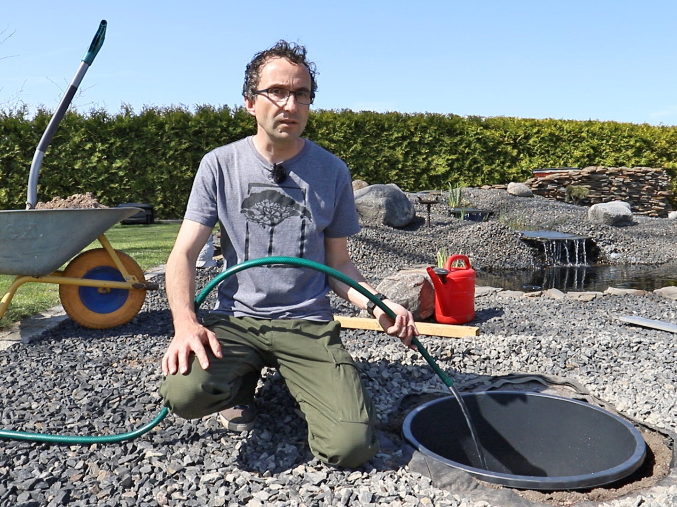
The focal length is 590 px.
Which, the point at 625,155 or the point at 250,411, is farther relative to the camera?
the point at 625,155

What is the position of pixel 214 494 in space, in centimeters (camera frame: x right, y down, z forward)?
(-32, 61, 152)

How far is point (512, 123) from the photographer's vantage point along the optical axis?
11.5 metres

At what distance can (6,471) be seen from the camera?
166 centimetres

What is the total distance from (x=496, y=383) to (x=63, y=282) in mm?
2172

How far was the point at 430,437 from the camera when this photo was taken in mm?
1985

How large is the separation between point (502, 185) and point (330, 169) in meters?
10.0

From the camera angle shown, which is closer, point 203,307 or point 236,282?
point 236,282

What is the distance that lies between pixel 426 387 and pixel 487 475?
762 mm

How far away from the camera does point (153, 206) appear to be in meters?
9.94

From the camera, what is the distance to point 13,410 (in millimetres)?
2043

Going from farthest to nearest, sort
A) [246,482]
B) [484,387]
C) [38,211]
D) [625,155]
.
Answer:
[625,155], [38,211], [484,387], [246,482]

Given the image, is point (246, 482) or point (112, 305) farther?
point (112, 305)

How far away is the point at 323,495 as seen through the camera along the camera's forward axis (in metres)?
1.51

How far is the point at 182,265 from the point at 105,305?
5.41 ft

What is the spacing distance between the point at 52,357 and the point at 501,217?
6884 mm

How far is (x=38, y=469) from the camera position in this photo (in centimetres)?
165

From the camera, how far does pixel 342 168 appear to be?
2.02 metres

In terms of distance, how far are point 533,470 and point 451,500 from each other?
68cm

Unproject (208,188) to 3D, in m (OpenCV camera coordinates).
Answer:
(-0.41, -0.21, 1.88)

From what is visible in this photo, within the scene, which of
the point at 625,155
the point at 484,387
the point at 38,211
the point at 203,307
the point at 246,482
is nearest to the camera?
the point at 246,482

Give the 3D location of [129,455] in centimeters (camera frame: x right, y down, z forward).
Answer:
(-60, 58, 171)

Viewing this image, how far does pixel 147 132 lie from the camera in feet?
32.0
